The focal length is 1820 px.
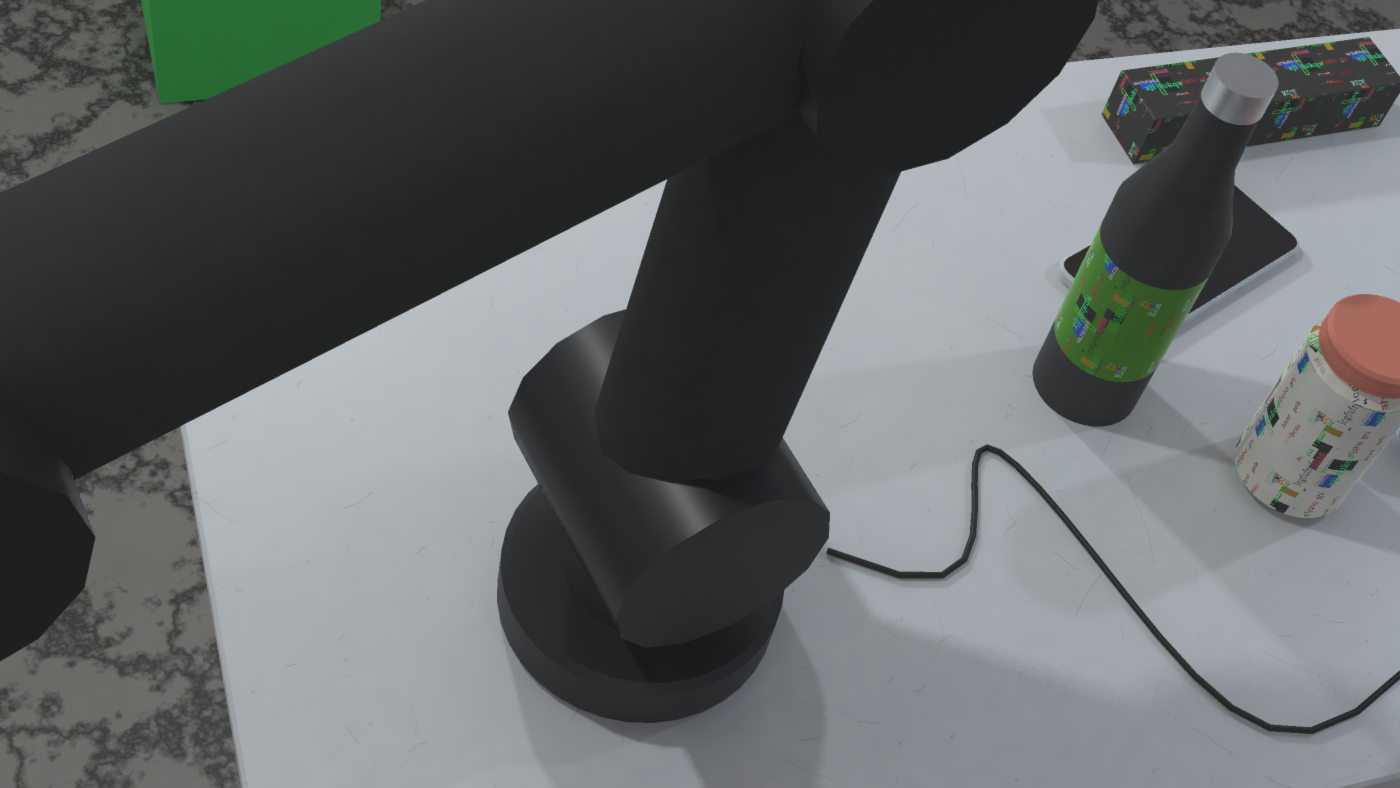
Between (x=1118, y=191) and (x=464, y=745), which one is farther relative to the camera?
(x=1118, y=191)

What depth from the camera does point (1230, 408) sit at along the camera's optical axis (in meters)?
1.016

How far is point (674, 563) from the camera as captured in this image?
737 millimetres

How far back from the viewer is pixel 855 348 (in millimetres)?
1000

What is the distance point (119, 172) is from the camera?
48.0 cm

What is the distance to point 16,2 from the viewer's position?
7.818 ft

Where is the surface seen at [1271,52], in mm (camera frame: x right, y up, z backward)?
(362, 216, -1152)

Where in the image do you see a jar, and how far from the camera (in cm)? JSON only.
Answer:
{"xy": [1327, 411], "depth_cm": 90.7}

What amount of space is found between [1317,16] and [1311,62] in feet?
5.841

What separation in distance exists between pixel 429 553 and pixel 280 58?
156.8cm

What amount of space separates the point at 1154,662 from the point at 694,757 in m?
0.242

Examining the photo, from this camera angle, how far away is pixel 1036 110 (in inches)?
44.99

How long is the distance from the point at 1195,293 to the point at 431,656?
0.418 m

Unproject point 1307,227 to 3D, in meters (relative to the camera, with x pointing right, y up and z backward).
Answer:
(0.373, 0.102, -1.116)

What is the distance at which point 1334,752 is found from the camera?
88.9 cm

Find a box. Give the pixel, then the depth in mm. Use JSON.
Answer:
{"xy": [1296, 110], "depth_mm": 1138}

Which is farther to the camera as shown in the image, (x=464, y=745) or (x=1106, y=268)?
(x=1106, y=268)

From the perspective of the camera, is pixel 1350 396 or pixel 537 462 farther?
pixel 1350 396

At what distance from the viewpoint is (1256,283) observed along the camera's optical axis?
42.49 inches
